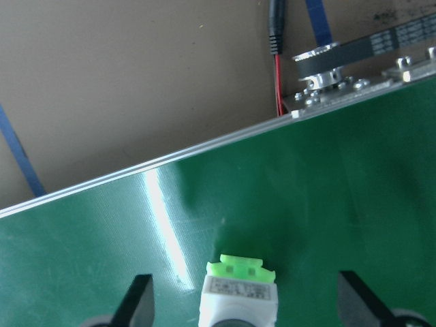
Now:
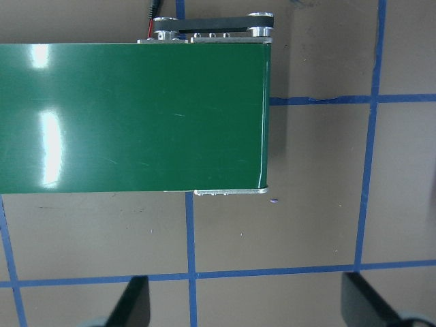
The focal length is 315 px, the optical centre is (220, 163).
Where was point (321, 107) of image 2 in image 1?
out of view
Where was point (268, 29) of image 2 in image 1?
out of view
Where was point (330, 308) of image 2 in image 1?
out of view
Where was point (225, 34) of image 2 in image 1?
out of view
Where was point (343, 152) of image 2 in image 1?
out of view
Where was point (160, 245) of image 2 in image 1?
out of view
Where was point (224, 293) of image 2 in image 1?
out of view
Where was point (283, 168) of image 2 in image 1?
out of view
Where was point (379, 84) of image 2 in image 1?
out of view
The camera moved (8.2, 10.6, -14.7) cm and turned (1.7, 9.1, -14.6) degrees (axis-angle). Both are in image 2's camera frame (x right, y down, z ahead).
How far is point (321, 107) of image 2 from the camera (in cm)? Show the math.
Match in image 1: out of view, so can't triangulate
Depth by eye: about 39.6 cm
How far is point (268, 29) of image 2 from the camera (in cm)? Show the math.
Match in image 1: out of view, so can't triangulate
Depth by eye: about 30.7 cm
